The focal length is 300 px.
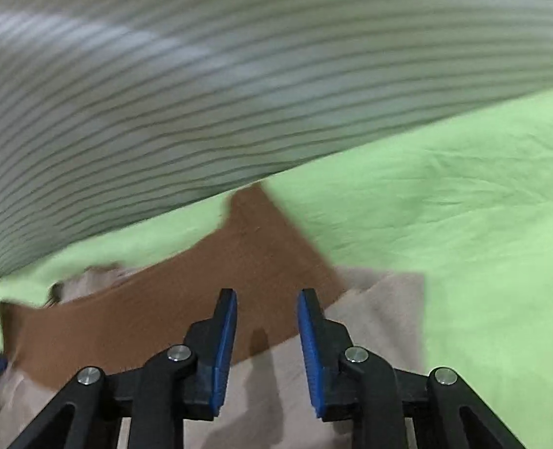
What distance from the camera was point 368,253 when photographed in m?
0.152

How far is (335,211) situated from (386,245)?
34 millimetres

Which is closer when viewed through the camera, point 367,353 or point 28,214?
point 367,353

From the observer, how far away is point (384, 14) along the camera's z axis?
0.122m

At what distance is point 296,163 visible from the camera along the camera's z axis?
0.615 feet

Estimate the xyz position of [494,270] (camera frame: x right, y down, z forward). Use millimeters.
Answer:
(106, 22, 115)

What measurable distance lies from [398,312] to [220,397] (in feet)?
0.261

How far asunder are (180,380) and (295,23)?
16.2 centimetres

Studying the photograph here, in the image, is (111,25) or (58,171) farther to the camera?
(58,171)

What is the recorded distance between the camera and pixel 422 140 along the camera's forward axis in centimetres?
15.0

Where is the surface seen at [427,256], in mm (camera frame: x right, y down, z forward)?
(76, 16, 136)

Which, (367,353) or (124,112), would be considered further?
(124,112)

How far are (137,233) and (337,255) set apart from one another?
14.9 centimetres

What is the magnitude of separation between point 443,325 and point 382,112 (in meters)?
0.122

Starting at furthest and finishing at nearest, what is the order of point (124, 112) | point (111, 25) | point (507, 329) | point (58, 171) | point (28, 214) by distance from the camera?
1. point (28, 214)
2. point (58, 171)
3. point (124, 112)
4. point (111, 25)
5. point (507, 329)

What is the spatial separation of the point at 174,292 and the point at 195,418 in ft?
0.395

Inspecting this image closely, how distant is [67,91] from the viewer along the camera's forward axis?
0.143 metres

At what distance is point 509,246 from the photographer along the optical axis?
11.5cm

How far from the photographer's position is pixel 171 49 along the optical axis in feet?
0.445

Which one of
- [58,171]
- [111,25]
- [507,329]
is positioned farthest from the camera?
[58,171]

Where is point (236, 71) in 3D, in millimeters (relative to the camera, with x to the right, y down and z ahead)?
(-22, -84, 147)

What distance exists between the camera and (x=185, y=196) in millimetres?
208

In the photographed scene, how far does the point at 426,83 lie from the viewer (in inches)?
5.76
